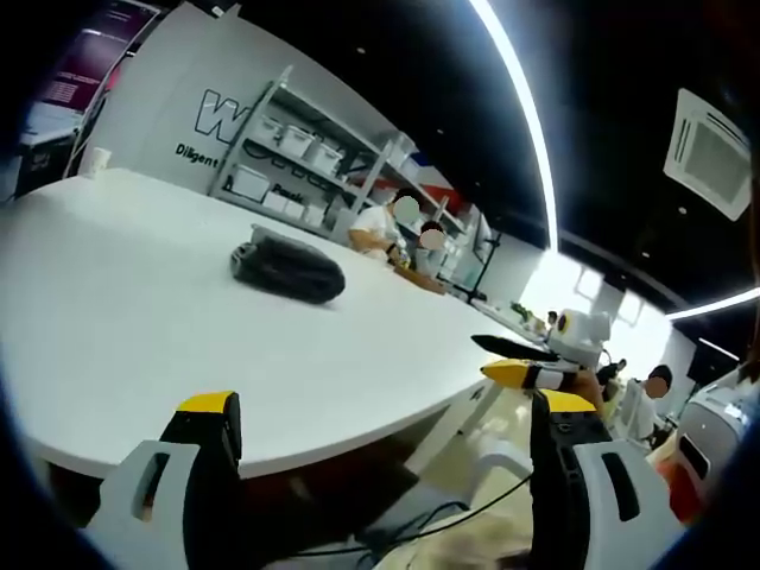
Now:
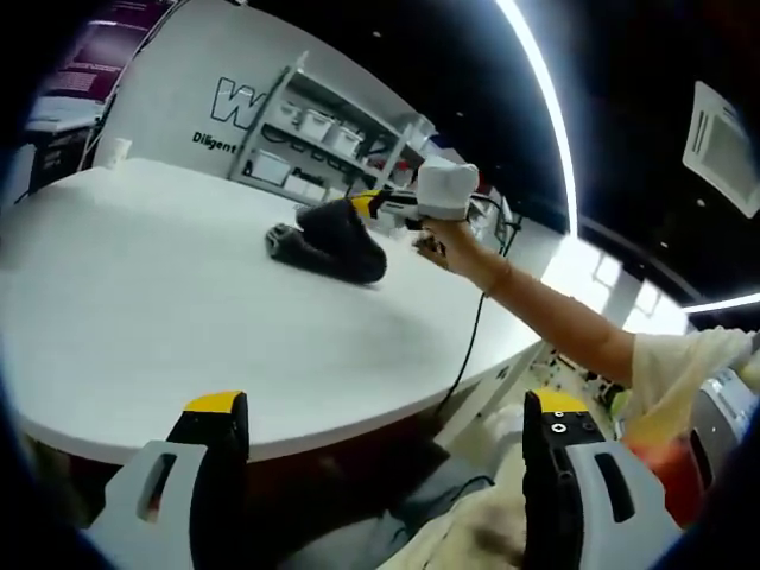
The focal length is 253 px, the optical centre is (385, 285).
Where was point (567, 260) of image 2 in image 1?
[547, 275]
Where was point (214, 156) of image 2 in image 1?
[195, 169]
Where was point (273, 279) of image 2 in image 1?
[233, 299]
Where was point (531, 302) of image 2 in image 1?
moved
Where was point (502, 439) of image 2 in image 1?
[484, 460]
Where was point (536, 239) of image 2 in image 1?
[515, 255]
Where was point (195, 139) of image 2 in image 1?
[178, 151]
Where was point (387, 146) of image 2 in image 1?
[367, 164]
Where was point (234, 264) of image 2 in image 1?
[196, 283]
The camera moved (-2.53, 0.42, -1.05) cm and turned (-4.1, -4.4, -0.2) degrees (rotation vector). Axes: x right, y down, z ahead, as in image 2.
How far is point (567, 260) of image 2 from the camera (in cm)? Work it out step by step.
Match in image 1: (547, 275)
Lens distortion: too large to triangulate
Depth by eye ≈ 479.5 cm
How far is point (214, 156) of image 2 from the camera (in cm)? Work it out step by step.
Match in image 1: (195, 169)
Lens distortion: too large to triangulate
Depth by eye ≈ 192.6 cm
